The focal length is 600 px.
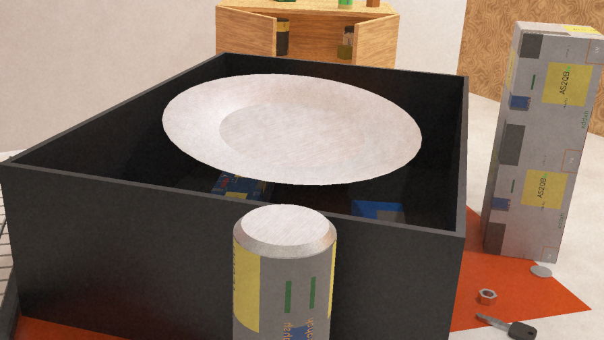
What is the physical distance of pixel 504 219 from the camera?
1.774 feet

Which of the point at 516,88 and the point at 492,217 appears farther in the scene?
the point at 492,217

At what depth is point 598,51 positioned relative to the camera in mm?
473

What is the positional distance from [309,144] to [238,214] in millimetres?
190

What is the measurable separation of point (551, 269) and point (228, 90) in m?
0.350

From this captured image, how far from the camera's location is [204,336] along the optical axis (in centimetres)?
40.5

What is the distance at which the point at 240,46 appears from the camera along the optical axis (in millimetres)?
1838

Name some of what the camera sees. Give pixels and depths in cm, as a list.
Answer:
- plate [292,129]: 56.5 cm
- box [540,137]: 50.7 cm
- nut [487,297]: 48.0 cm
- coin [540,272]: 52.7 cm

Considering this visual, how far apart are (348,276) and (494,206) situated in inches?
9.13

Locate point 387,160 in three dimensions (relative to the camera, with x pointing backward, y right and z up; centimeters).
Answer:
(-50.4, 7.1, 0.8)

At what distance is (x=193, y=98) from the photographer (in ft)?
1.912

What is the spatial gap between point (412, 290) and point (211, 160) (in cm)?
20.0

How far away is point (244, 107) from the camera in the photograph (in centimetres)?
59.9

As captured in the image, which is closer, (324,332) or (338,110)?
(324,332)

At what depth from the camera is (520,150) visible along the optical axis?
0.515 m

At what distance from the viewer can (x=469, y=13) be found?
3.503 feet

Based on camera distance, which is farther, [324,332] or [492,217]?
[492,217]

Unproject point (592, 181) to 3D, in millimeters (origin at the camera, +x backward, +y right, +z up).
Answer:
(-730, 351, -14)
